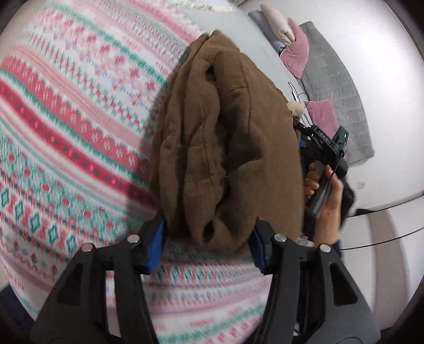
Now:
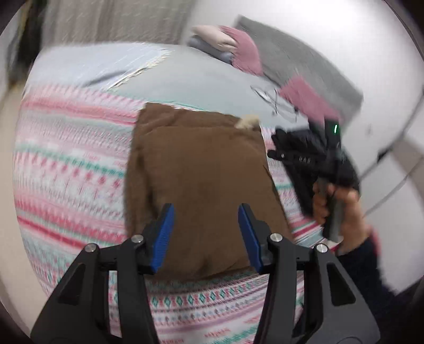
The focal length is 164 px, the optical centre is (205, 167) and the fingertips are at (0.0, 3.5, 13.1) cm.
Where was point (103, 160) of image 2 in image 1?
[144, 54]
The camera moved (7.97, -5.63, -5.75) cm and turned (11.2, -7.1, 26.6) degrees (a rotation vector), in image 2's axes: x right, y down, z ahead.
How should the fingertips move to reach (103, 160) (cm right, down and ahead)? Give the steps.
Same point in image 1: (144, 54)
Lens distortion: noticeable, but triangulation still works here
With the camera's turn undone = (144, 54) rotated by (-11.2, 7.1, -26.6) degrees = (139, 128)
Shift in x = 139 - 103 = 36 px
Pixels from centre = 139 - 205 = -66 px
Depth = (focal length × move right - pixels from centre × move ahead) / shift = (164 × 7.97 - (-66) × (-5.75)) / 36 = (1307.08 - 379.5) / 36 = 927.58 / 36 = 25.8 cm
Right of the camera ≈ -18.7 cm
Down from the camera ≈ -1.3 cm
From the fingertips = (right, down, depth) - fingertips = (-18.7, -1.3, 25.8) - (0.0, 3.5, 13.1) = (-18.7, -4.8, 12.7) cm
Between the fingers? no
